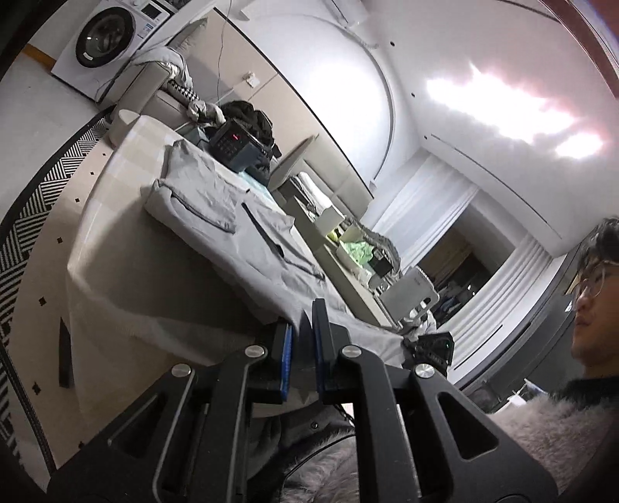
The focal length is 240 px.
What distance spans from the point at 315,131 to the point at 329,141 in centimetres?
28.5

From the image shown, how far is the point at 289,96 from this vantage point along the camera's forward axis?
259.6 cm

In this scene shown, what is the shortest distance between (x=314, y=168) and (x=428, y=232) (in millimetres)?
2257

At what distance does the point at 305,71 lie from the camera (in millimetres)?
2426

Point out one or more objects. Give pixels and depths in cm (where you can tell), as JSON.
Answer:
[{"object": "washing machine", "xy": [97, 50]}, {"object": "grey garment", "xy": [248, 232]}, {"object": "red display", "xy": [235, 137], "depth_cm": 122.0}]

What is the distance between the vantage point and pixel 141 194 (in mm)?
313

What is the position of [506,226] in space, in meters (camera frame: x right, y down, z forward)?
(3.504, -0.300, 2.974)

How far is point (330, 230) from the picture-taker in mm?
1185

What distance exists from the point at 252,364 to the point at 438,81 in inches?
144.53

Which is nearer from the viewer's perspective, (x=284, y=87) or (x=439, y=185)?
(x=284, y=87)

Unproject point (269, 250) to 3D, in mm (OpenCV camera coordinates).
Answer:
(-90, 18, 665)

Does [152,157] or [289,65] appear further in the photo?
[289,65]

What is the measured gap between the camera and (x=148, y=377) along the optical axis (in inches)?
5.80

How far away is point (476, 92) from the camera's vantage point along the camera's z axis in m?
1.856

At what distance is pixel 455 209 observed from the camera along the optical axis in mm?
3575

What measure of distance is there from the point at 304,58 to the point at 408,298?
2.893 m

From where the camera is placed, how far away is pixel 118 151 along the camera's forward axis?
0.316m

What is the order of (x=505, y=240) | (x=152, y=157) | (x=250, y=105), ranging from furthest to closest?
(x=505, y=240)
(x=250, y=105)
(x=152, y=157)
